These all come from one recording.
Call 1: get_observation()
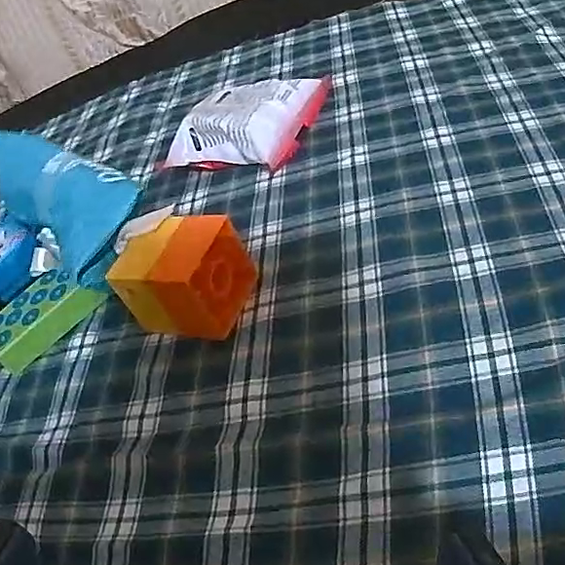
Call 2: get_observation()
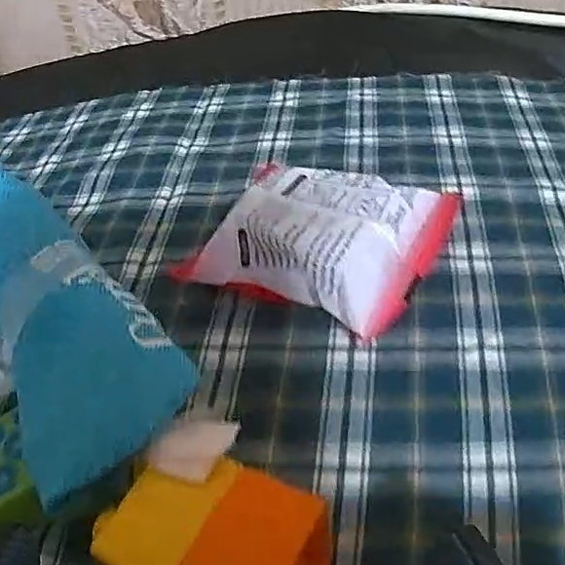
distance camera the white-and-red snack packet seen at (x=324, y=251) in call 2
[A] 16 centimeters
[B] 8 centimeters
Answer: [A]
